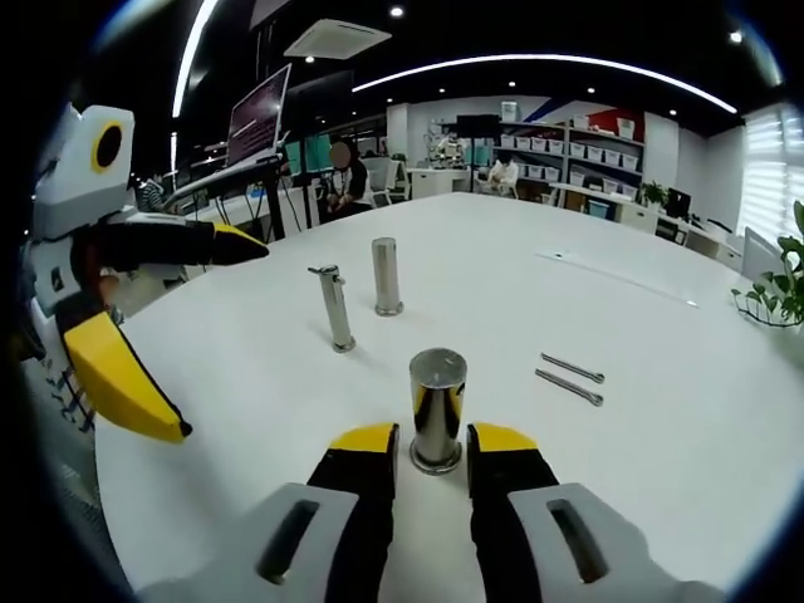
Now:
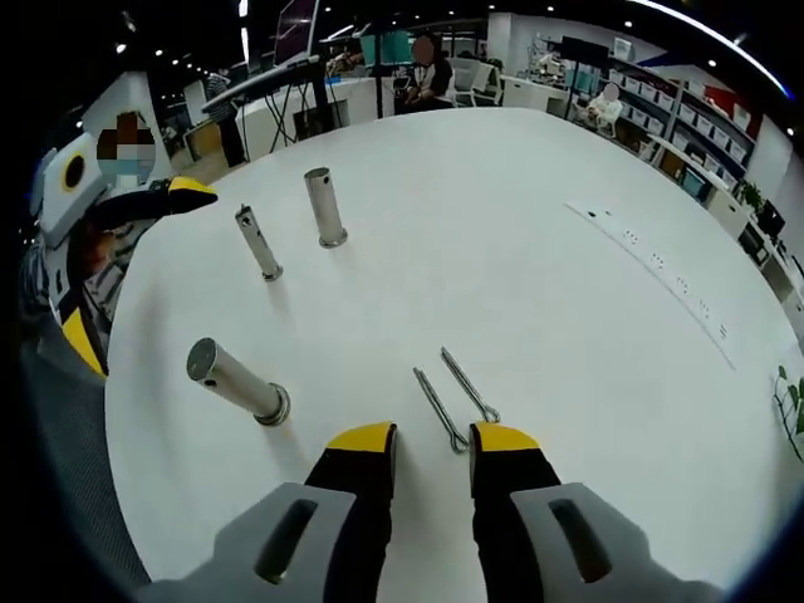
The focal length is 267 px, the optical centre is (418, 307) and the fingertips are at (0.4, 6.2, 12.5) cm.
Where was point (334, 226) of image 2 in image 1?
[394, 294]
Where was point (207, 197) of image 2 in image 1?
[257, 249]
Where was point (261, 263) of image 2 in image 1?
[336, 332]
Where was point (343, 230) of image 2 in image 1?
[395, 300]
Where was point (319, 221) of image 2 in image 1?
[379, 289]
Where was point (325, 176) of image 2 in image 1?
[390, 243]
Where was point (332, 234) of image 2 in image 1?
[392, 302]
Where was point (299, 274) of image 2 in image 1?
[375, 341]
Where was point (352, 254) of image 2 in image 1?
[416, 319]
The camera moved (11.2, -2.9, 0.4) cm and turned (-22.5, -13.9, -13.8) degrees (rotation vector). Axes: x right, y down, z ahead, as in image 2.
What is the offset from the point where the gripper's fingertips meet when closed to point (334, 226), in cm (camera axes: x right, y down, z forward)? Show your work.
Same point in image 1: (394, 294)
Lens distortion: small
With the camera's turn undone = (394, 294) rotated by (22.5, 13.9, 13.8) degrees = (478, 183)
Parallax in x = 478 - 334 = 144 px
Pixels from centre = 478 - 418 = 60 px
Depth = (focal length * move right - pixels from centre * move ahead) / parallax = (267 * 11.2 - 60 * 0.4) / 144 = (2990.4 - 24) / 144 = 2966.4 / 144 = 20.6 cm
Right of the camera: about -7.0 cm
Down from the camera: about -6.7 cm
From the fingertips = (right, down, depth) - fingertips = (-7.0, -6.7, 20.6) - (0.4, 6.2, 12.5) = (-7.4, -12.9, 8.1) cm
Would the fingertips close on that exact spot? no
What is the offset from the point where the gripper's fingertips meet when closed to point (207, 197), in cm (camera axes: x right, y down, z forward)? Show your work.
Same point in image 1: (257, 249)
Lens distortion: too large to triangulate
Depth by eye: about 14.7 cm
Right of the camera: about -16.6 cm
Down from the camera: about -8.6 cm
From the fingertips = (right, down, depth) - fingertips = (-16.6, -8.6, 14.7) - (0.4, 6.2, 12.5) = (-17.0, -14.8, 2.2) cm
Would the fingertips close on that exact spot? no
